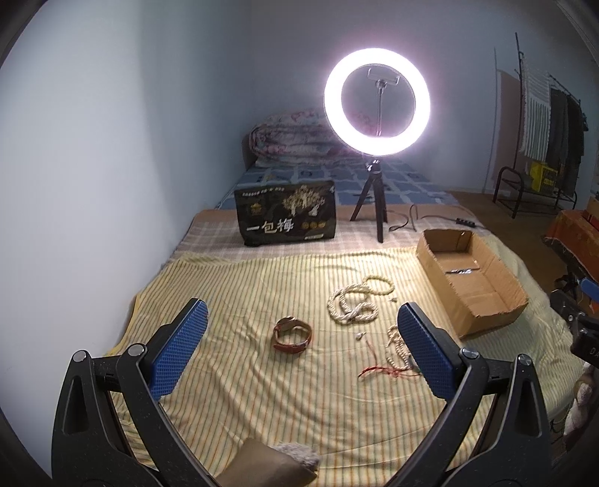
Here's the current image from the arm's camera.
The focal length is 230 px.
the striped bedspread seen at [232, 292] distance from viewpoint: 42 centimetres
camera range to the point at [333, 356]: 31 centimetres
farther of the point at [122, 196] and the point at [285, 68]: the point at [285, 68]
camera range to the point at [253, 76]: 133 centimetres
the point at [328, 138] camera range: 120 centimetres
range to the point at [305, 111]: 116 centimetres
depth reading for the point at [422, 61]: 125 centimetres
